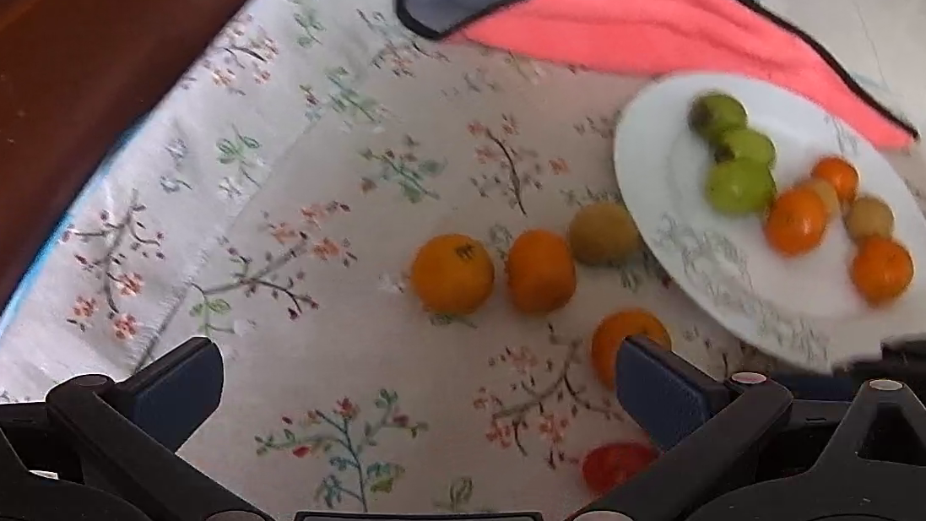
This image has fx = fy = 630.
(1) Shifting my gaze from the red tomato at (614, 463) to the orange at (454, 268) in this shot, do my eyes move right or left?
Solution: Left
(2) Is it true that the part of the plate at (801, 310) is anywhere but the left half of the image?
Solution: Yes
(3) From the camera's view, can you rule out the orange at (454, 268) being to the right of the red tomato at (614, 463)?
Solution: Yes
(4) If the photo were rotated 90 degrees clockwise, which would be further right: the red tomato at (614, 463) or the orange at (454, 268)?
Solution: The orange
(5) If we cropped this photo down to only its right half, would the part of the plate at (801, 310) still be in it?
Solution: Yes
